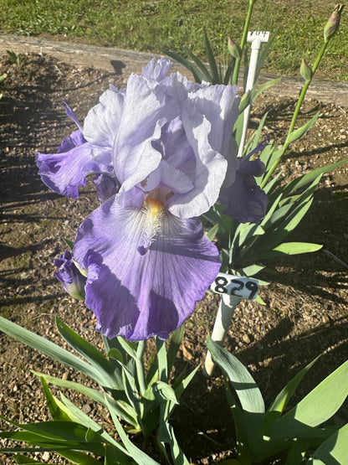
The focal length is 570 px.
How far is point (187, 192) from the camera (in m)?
0.35
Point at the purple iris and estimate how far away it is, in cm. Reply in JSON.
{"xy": [150, 198], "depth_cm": 36.6}
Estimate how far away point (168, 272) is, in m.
0.35
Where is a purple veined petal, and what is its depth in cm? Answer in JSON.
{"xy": [142, 273], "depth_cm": 34.7}
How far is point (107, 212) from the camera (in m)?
0.35
